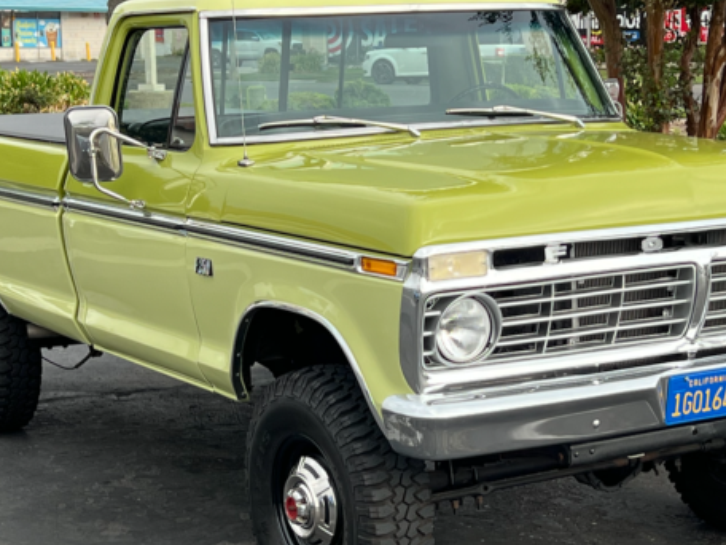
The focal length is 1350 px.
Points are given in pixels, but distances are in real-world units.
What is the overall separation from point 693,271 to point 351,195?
1132 mm

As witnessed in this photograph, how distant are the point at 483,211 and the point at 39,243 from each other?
2940mm

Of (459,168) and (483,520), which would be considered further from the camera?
(483,520)

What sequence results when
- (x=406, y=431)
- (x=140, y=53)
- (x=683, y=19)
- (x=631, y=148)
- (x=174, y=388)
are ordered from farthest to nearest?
1. (x=683, y=19)
2. (x=174, y=388)
3. (x=140, y=53)
4. (x=631, y=148)
5. (x=406, y=431)

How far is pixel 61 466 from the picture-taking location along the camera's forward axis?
6.74m

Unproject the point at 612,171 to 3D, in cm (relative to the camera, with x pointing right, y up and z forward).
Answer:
(81, 33, 440)

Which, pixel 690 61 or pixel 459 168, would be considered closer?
pixel 459 168

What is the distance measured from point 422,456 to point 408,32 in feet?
7.70

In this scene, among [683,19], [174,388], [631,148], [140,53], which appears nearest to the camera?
[631,148]

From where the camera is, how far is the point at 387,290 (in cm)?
406

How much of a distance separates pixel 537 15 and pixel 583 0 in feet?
13.9

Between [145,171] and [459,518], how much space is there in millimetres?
1980

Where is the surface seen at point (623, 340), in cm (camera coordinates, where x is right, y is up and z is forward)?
(84, -22, 435)

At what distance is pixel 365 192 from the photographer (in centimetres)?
427

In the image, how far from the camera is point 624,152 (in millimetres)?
4837

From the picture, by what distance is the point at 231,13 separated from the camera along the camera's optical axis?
537 cm

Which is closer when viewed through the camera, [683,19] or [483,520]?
[483,520]

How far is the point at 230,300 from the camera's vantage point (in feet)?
16.0

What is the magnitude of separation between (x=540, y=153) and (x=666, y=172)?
0.56 metres

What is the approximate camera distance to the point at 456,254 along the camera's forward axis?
3.96 m

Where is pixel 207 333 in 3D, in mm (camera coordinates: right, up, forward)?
(-581, -230, 5094)

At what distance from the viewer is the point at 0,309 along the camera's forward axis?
695cm

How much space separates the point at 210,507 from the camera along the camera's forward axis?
604 centimetres
